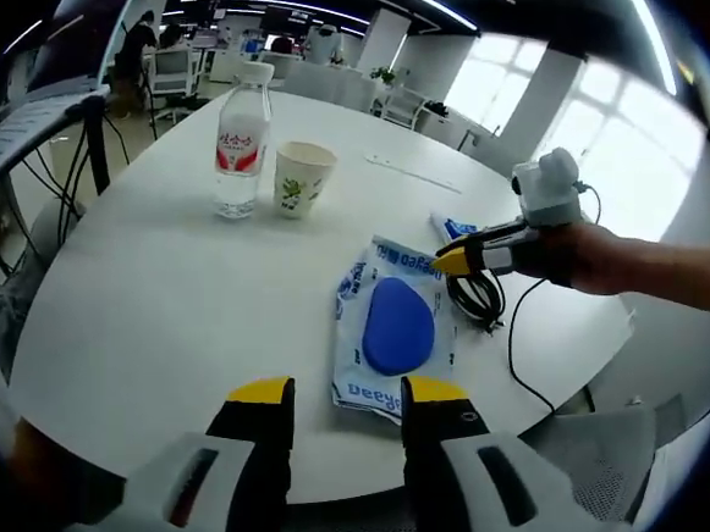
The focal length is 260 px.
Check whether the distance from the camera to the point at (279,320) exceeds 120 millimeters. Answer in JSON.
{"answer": true}
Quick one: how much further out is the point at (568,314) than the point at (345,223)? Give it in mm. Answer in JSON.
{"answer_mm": 101}
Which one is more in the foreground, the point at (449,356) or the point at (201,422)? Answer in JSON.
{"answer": "point at (201,422)"}
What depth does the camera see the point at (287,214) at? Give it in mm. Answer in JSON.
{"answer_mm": 307}
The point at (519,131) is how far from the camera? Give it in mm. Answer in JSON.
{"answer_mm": 2414}
